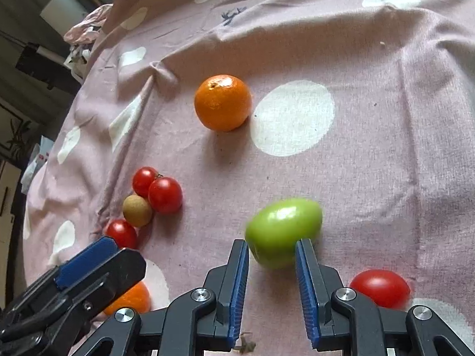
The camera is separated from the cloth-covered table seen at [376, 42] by 173 mm.
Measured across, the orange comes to 46 mm.
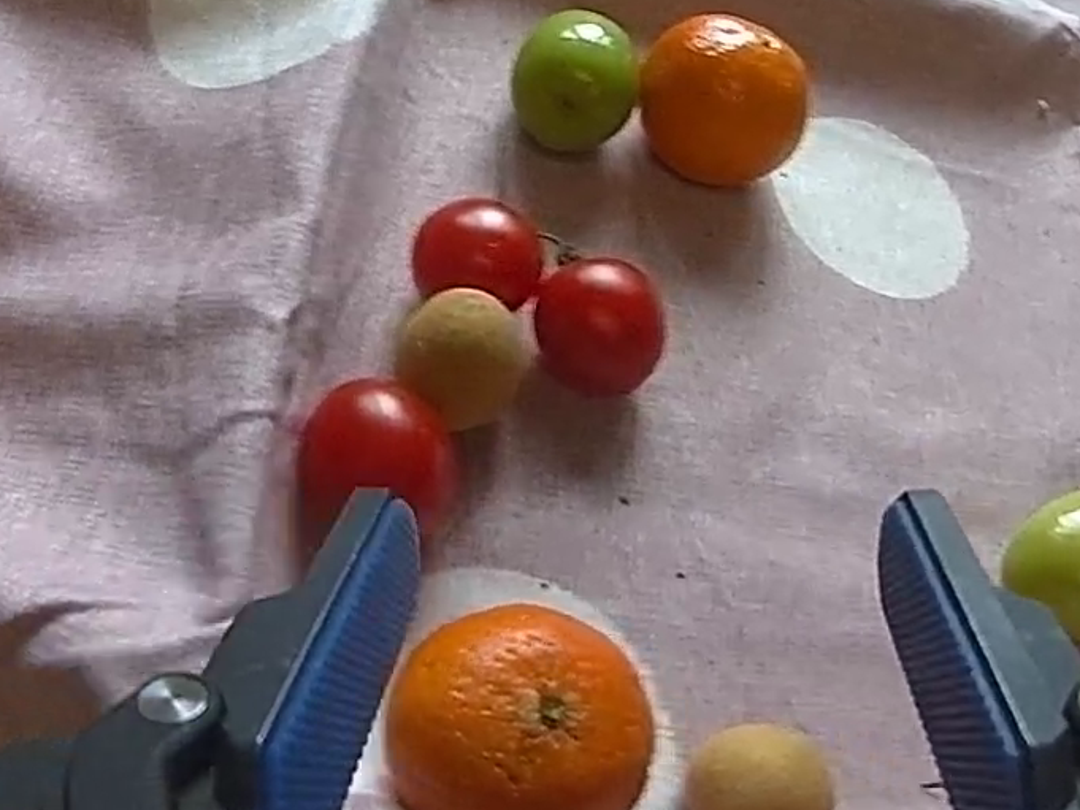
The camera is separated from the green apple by 237 mm.
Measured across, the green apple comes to 33 mm.
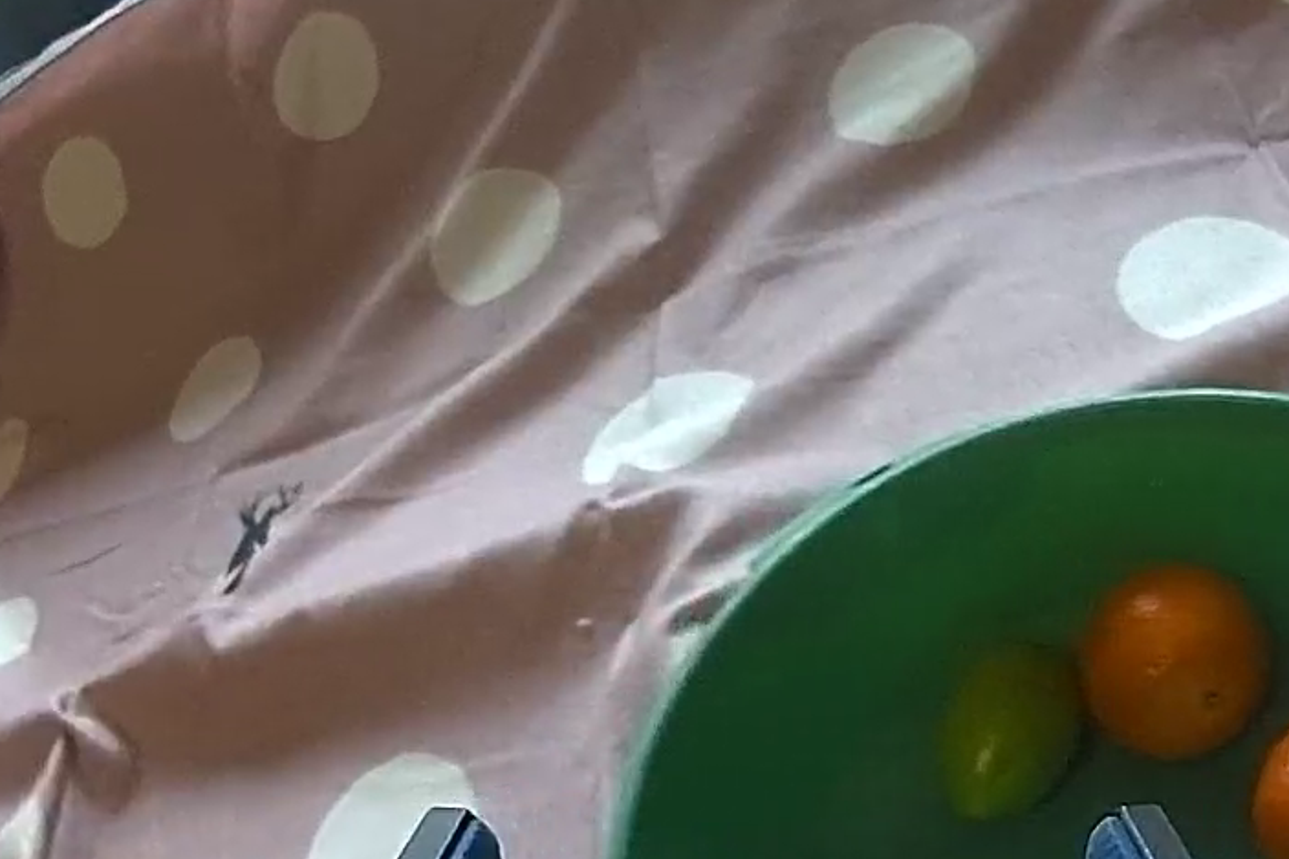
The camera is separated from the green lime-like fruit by 259 mm.
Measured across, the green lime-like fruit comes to 35 mm.
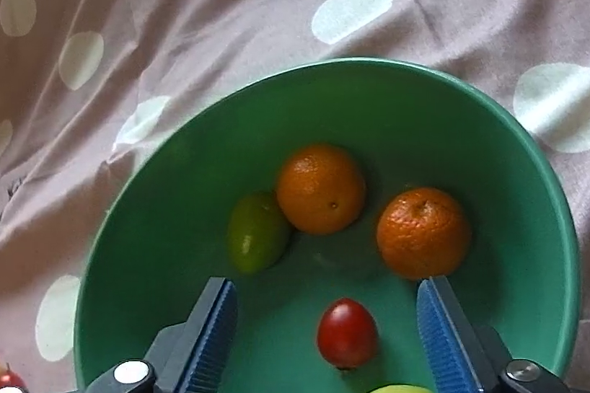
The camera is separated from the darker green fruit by 230 mm.
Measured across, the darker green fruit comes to 36 mm.
